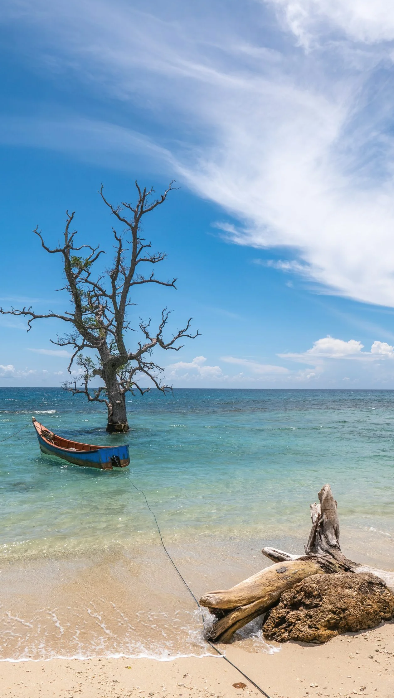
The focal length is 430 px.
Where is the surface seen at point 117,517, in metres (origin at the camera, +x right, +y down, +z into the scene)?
(-1.89, 4.01, 10.23)

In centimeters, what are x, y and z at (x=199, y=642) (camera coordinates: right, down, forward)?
(3, 343, 499)

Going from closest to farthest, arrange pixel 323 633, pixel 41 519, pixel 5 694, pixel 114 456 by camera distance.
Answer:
pixel 5 694 < pixel 323 633 < pixel 41 519 < pixel 114 456

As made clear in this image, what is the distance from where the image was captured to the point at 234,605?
5.13 meters

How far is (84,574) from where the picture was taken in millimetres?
6944

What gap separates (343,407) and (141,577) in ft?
209

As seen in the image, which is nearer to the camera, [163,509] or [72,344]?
[163,509]

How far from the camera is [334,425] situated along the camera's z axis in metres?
35.6

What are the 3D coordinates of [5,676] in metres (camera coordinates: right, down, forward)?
(-1.94, 3.33, 4.38)

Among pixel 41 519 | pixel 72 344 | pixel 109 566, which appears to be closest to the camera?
pixel 109 566

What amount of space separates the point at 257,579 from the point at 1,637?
124 inches

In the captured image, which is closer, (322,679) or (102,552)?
(322,679)

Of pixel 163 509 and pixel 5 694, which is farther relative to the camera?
pixel 163 509

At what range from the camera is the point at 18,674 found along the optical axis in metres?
4.42

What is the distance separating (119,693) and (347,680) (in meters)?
2.18

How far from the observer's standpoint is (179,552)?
311 inches

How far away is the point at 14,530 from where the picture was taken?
9146 mm

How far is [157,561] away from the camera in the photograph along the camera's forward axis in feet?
24.6

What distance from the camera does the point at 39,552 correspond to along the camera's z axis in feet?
26.0

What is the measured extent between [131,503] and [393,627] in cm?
763

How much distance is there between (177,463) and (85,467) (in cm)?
366

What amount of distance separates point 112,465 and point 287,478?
6434 mm

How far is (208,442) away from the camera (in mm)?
24367
